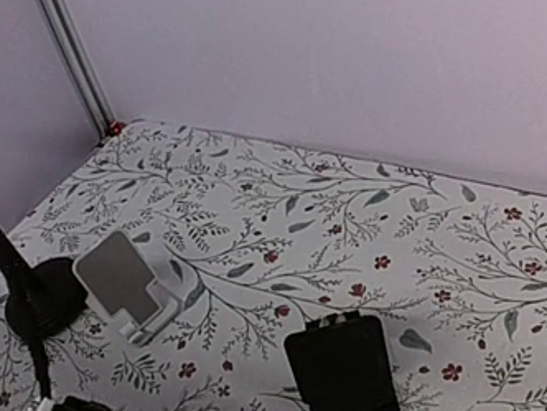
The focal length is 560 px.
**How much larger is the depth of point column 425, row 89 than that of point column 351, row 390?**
around 163 mm

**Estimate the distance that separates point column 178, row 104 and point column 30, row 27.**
around 267 mm

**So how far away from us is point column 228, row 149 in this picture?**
around 754 mm

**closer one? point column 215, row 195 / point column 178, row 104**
point column 215, row 195

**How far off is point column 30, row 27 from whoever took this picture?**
around 777 mm

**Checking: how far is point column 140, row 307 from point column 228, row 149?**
around 287 mm

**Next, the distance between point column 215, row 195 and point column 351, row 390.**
around 349 mm

